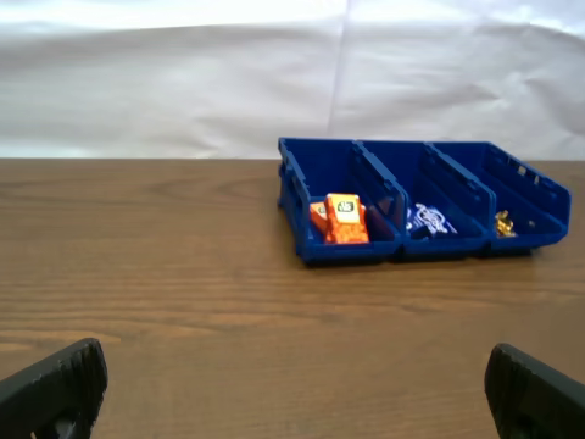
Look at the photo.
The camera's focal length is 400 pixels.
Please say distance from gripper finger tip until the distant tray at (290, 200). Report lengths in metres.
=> 0.350
